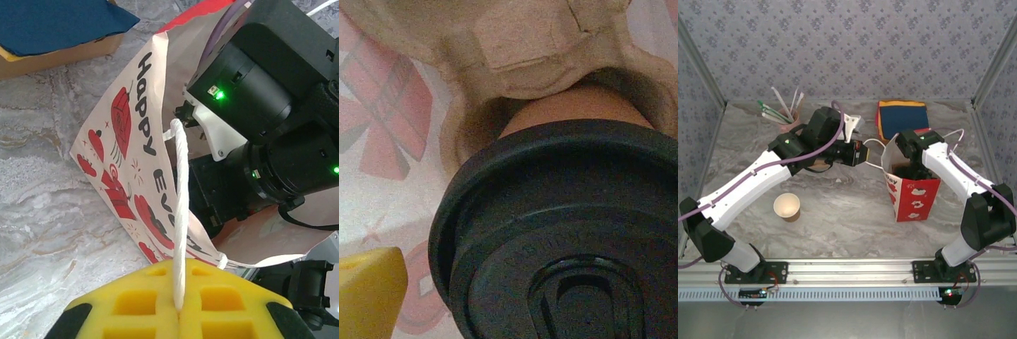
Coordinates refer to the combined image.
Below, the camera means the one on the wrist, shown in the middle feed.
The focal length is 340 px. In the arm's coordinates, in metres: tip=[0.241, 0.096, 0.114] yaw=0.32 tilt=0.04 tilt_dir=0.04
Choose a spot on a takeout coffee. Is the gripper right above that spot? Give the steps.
Takeout coffee: at (584, 219)
Spot straight below the gripper: (562, 261)
Gap right in the picture ~ 0.006 m
Gap up in the picture ~ 0.020 m
Picture right, in the arm's axes = (cos(yaw), sin(yaw)) = (cos(0.32), sin(0.32)) = (0.949, 0.315)
Picture up, in the arm's axes = (-sin(yaw), cos(yaw)) = (-0.315, 0.949)
Move = gap right * picture right + gap up * picture up = 0.006 * (0.949, 0.315) + 0.020 * (-0.315, 0.949) = (-0.001, 0.021) m
Goal = tip + move = (0.241, 0.096) + (-0.001, 0.021) = (0.240, 0.117) m
Length of the move = sqrt((-0.001)**2 + 0.021**2) = 0.021 m
Lined up (within 0.02 m)? 0.021 >= 0.02, so no
